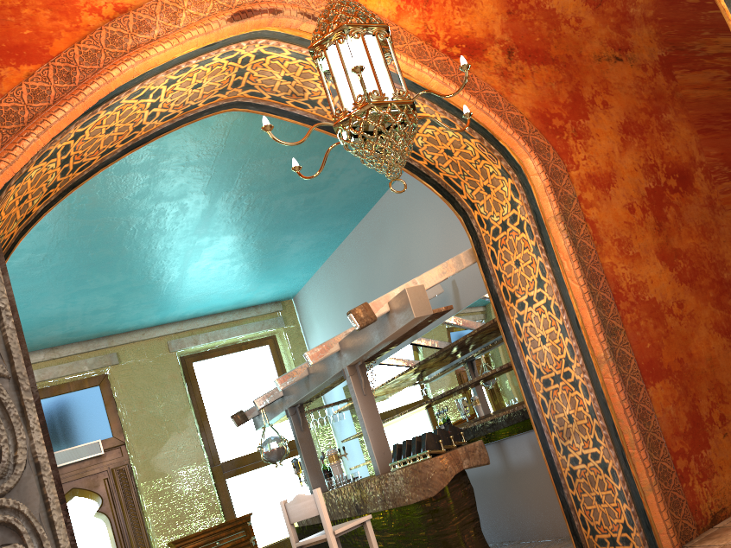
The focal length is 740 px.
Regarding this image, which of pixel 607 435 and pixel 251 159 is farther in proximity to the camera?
pixel 251 159

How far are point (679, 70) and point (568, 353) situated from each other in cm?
318

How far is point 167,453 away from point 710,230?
859cm

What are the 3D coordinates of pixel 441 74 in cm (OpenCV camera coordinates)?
(55, -149, 562)

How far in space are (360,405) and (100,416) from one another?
19.2 ft

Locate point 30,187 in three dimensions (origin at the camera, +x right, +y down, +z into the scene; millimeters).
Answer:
(-1945, -503, 4939)

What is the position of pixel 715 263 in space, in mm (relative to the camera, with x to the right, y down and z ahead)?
(3079, -111, 6124)

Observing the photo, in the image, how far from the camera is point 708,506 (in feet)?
17.2

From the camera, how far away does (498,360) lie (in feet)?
24.8

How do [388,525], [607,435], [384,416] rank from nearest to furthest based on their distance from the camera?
[607,435], [388,525], [384,416]

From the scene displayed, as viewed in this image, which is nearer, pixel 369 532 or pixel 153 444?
pixel 369 532

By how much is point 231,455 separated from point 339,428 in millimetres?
1661

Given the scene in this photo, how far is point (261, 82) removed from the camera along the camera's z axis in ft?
19.6

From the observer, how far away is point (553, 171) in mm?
5760

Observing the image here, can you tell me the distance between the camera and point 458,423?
856 cm

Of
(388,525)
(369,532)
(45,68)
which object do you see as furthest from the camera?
(388,525)

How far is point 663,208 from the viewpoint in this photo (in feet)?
20.0

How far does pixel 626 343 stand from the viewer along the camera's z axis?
5463 mm

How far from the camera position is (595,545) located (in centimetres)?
572

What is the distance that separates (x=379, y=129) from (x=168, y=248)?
5324 mm

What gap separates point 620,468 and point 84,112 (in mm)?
4307

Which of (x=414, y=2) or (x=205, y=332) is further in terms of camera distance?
(x=205, y=332)

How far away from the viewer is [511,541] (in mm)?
8008
